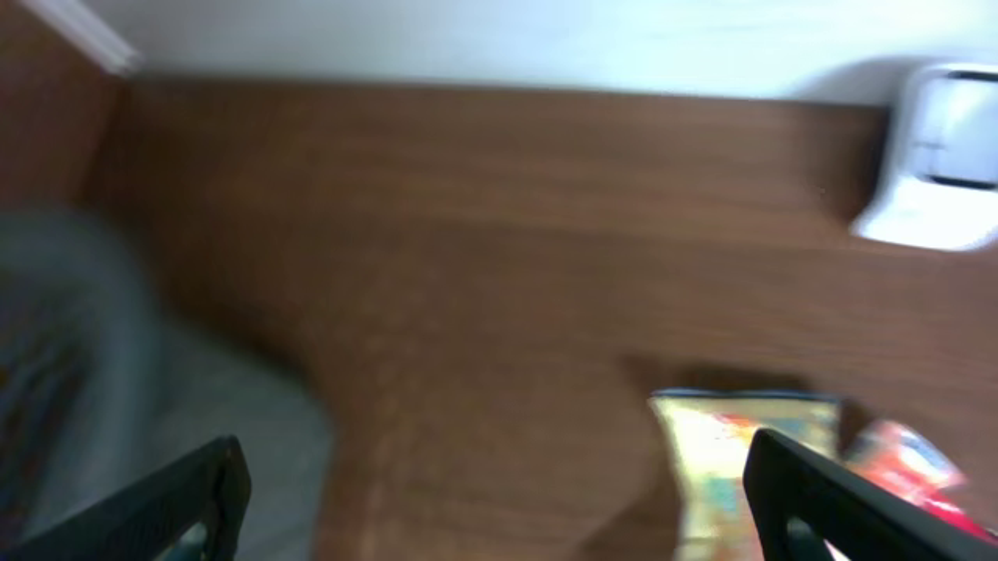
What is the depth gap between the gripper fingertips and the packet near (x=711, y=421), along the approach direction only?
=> 23.9 centimetres
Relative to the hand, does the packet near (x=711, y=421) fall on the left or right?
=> right
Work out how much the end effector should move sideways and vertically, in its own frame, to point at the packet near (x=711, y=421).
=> 16.7 centimetres to the right, then 20.2 centimetres down
